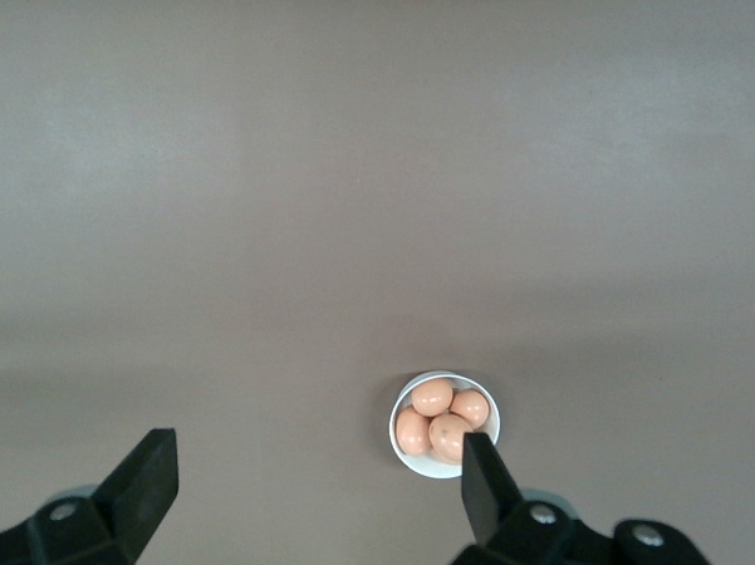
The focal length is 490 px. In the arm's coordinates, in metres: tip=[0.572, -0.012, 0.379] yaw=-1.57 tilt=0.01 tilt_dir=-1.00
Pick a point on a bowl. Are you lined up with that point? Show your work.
Bowl: pixel (426, 465)
Spot straight below the gripper: (340, 281)
Error right in the picture ≈ 0.089 m
Error up in the picture ≈ -0.196 m
Picture right, in the arm's axes = (cos(yaw), sin(yaw)) = (cos(-1.57), sin(-1.57)) = (0.001, -1.000)
Picture up, in the arm's axes = (-sin(yaw), cos(yaw)) = (1.000, 0.001)
Move = error right × picture right + error up × picture up = 0.089 × (0.001, -1.000) + (-0.196) × (1.000, 0.001) = (-0.196, -0.089) m
New position = tip + move = (0.572, -0.012) + (-0.196, -0.089) = (0.376, -0.101) m
Length of the move = √((-0.196)² + (-0.089)²) = 0.215 m
Lined up (within 0.02 m)? 0.215 ≥ 0.02, so no
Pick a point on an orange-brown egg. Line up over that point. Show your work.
Orange-brown egg: pixel (410, 426)
Spot straight below the gripper: (340, 281)
Error right in the picture ≈ 0.071 m
Error up in the picture ≈ -0.150 m
Picture right, in the arm's axes = (cos(yaw), sin(yaw)) = (cos(-1.57), sin(-1.57)) = (0.001, -1.000)
Picture up, in the arm's axes = (-sin(yaw), cos(yaw)) = (1.000, 0.001)
Move = error right × picture right + error up × picture up = 0.071 × (0.001, -1.000) + (-0.150) × (1.000, 0.001) = (-0.150, -0.071) m
New position = tip + move = (0.572, -0.012) + (-0.150, -0.071) = (0.422, -0.083) m
Length of the move = √((-0.150)² + (-0.071)²) = 0.166 m
Lined up before the move (within 0.02 m)? 0.166 ≥ 0.02, so no
